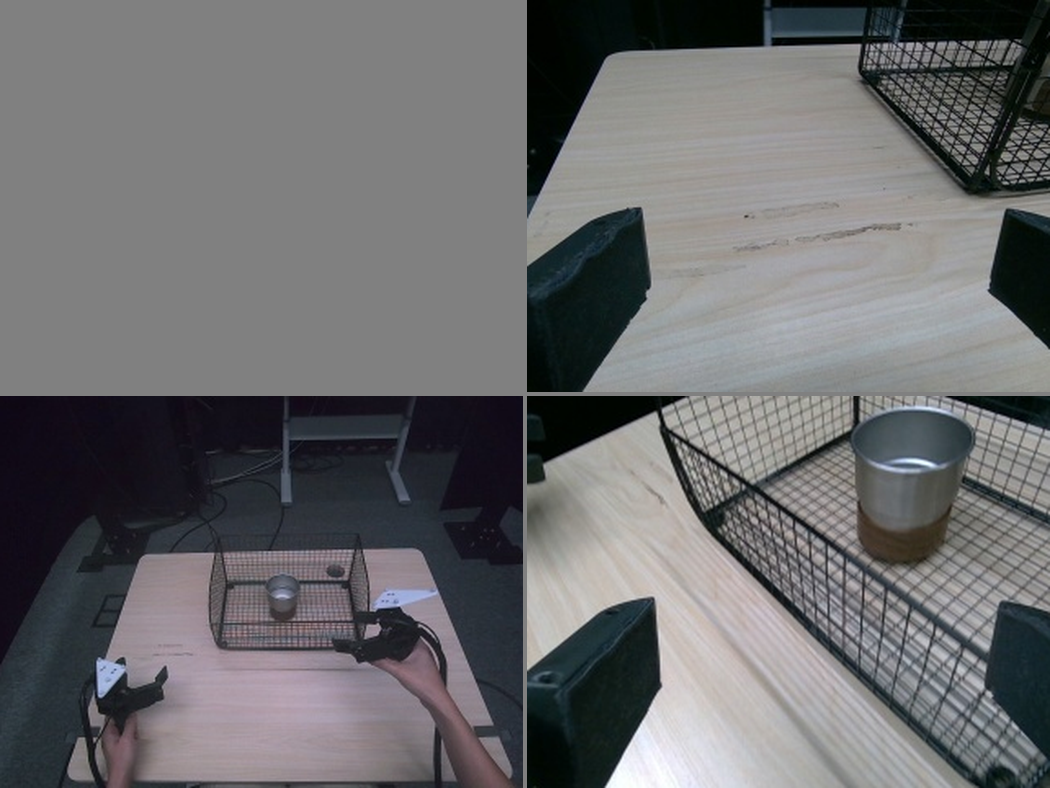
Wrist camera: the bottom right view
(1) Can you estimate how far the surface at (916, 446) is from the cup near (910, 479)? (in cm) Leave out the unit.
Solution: 7.6
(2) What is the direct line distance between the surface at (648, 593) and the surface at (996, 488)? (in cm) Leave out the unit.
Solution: 31.6
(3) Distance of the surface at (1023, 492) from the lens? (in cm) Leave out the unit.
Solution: 34.4
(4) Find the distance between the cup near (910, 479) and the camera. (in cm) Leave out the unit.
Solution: 24.1
